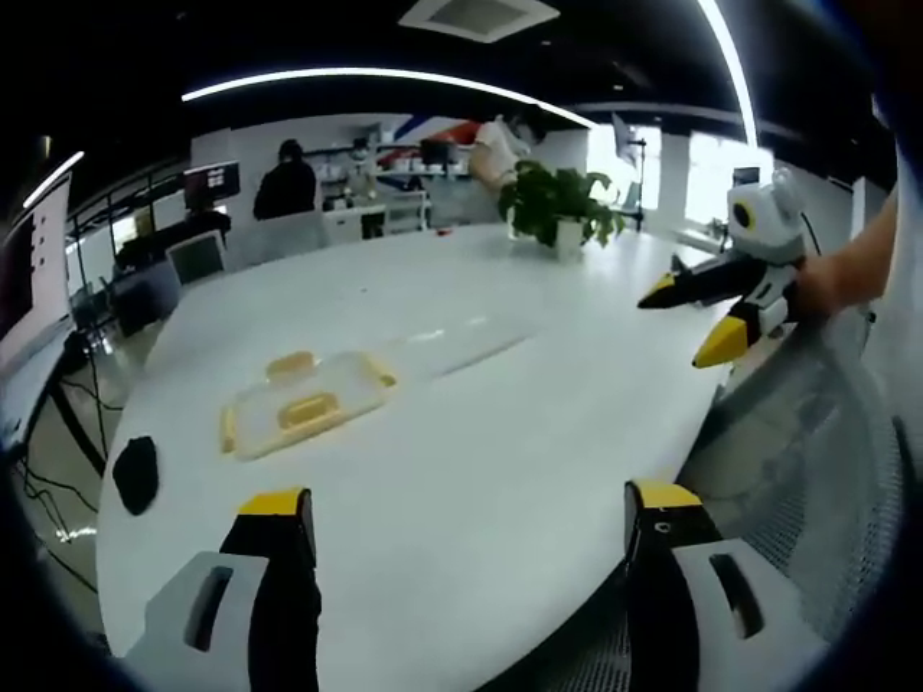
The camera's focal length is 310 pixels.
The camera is 20.2 cm above the table.
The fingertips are 9.6 cm off the table.
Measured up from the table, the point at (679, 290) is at 12.9 cm.
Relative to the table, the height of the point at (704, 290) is 13.6 cm.
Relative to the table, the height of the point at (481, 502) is 0.0 cm.
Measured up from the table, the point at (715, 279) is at 15.0 cm.
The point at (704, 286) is 14.0 cm above the table.
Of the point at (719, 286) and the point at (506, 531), the point at (719, 286) is higher.
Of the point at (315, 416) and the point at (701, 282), the point at (315, 416) is lower.
